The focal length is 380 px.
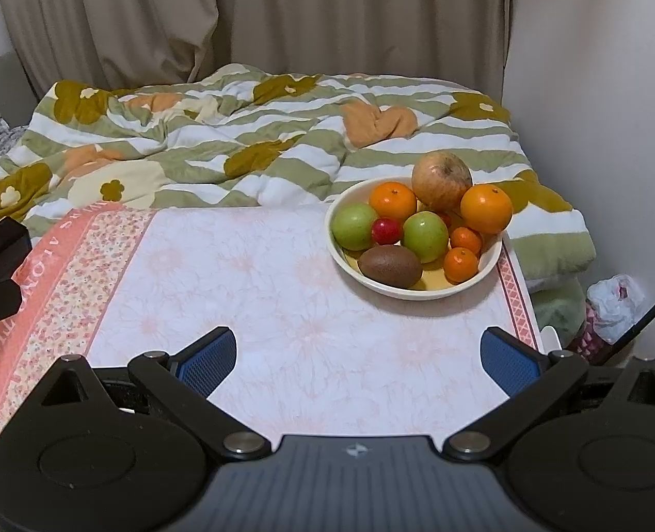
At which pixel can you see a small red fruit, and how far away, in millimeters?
(386,230), 388 millimeters

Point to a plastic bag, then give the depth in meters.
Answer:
(613, 301), 0.660 meters

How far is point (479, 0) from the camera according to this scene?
3.694 ft

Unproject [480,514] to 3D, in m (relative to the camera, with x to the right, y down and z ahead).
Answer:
(0.020, 0.034, 0.041)

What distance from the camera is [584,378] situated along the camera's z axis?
74mm

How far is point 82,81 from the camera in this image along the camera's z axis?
1.32 metres

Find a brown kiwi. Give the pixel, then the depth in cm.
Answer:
(390,264), 36.6 cm

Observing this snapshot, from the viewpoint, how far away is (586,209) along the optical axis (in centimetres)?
84.4

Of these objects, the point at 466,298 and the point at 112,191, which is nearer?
the point at 466,298

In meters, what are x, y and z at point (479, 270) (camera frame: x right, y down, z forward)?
(0.163, 0.006, 0.394)

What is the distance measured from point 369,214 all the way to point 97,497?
38.5 centimetres

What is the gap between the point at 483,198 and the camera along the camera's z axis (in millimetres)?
383

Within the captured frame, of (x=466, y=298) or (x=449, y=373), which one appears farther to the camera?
(x=466, y=298)

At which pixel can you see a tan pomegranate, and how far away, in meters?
[442, 179], 0.406 meters

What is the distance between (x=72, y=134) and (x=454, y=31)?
1452 mm

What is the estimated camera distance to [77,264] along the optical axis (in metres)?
0.45

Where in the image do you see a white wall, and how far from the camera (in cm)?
(633, 102), 58.2 cm

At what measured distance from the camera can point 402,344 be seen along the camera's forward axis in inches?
14.09

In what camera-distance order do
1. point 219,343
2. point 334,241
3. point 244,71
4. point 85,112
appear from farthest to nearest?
point 244,71, point 85,112, point 334,241, point 219,343

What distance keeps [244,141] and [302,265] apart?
694mm

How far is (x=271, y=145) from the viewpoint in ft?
3.14

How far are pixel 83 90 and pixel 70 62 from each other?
0.46m
